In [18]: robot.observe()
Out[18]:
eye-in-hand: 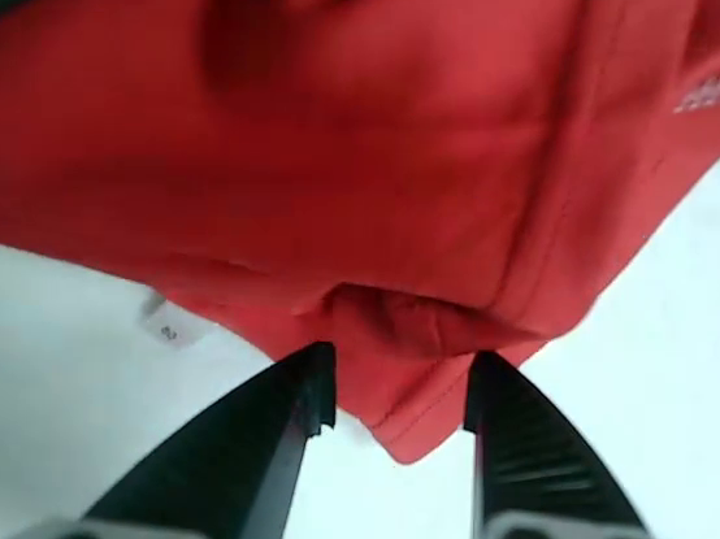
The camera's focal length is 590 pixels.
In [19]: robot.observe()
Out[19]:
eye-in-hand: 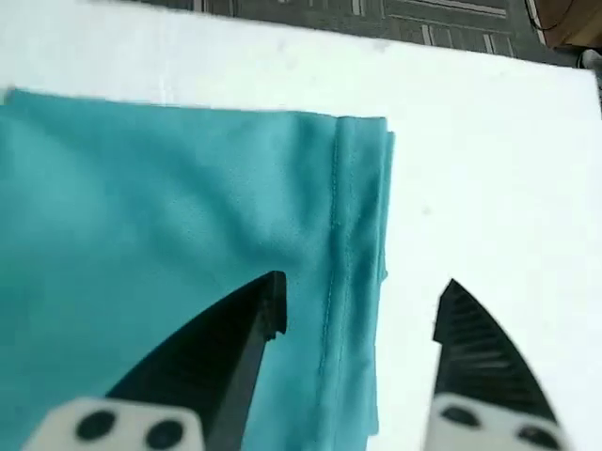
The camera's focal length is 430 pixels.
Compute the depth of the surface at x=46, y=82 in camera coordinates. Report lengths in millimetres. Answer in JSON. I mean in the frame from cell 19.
{"answer_mm": 269}
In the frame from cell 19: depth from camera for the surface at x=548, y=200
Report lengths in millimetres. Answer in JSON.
{"answer_mm": 332}
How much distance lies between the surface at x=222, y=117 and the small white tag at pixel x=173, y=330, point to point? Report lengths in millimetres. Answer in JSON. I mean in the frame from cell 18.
{"answer_mm": 63}
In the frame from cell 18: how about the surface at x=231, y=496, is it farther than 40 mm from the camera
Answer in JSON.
{"answer": true}
